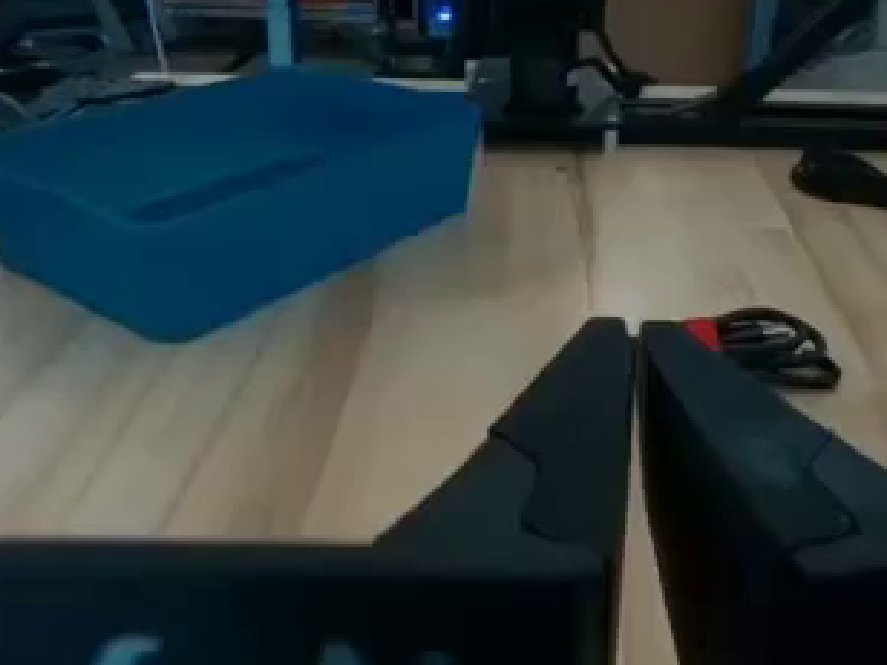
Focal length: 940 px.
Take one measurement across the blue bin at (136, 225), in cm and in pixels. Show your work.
True span ≈ 28.2 cm
Opposite edges: (1, 259), (477, 142)
Span in the image = √((477 − 1)² + (259 − 142)²) = 490 px
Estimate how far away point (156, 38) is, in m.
3.46
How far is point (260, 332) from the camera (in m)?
0.47
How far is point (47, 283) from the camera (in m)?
0.50
